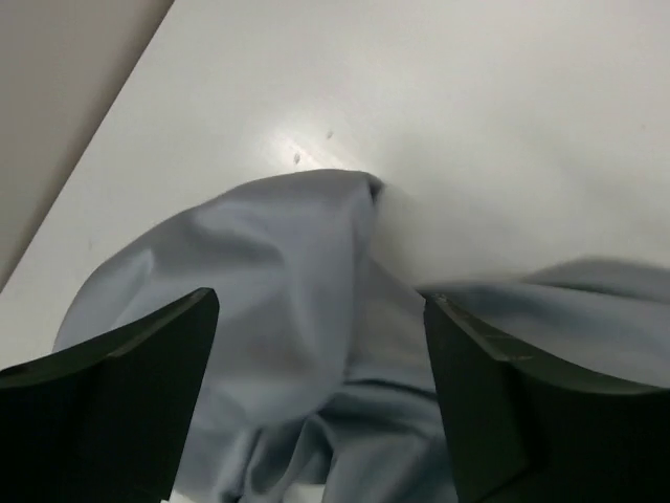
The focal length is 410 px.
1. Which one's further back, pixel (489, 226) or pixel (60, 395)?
pixel (489, 226)
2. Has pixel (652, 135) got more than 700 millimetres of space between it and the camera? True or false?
false
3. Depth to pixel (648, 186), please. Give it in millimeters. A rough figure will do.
304 millimetres
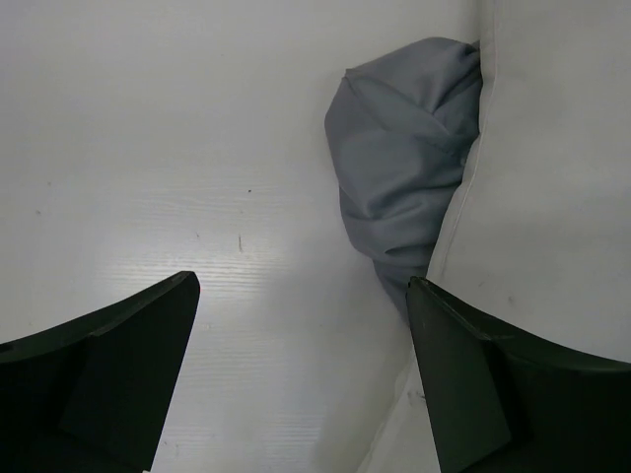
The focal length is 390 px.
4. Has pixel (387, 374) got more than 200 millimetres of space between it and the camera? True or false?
true
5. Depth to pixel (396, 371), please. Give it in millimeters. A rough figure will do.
407 millimetres
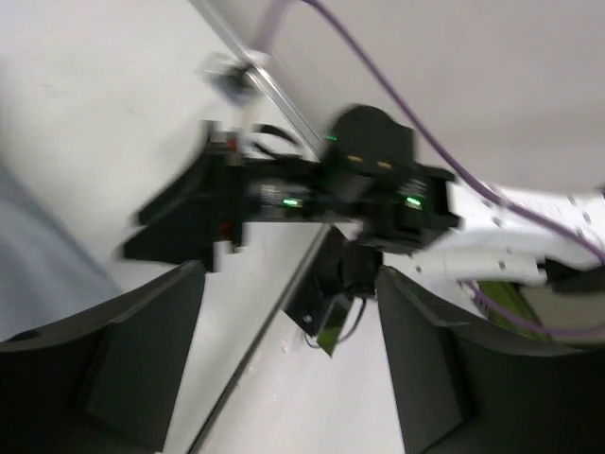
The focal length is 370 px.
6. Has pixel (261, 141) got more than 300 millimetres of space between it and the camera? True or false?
true
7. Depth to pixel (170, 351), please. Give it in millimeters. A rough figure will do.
116 millimetres
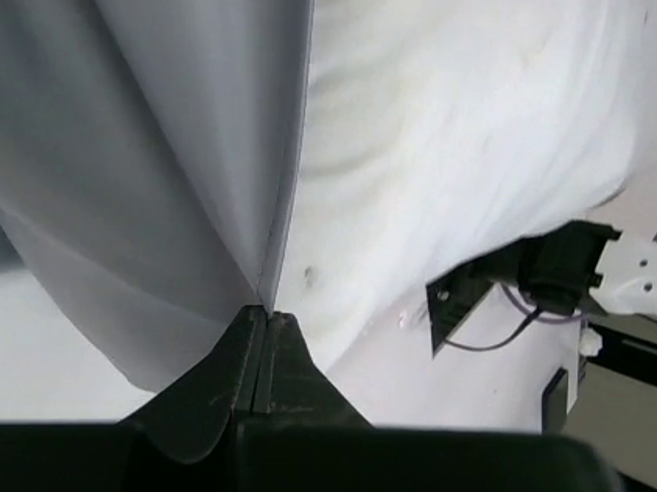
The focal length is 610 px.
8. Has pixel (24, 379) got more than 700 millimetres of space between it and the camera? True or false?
false
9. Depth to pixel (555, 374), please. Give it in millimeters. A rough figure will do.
1028 millimetres
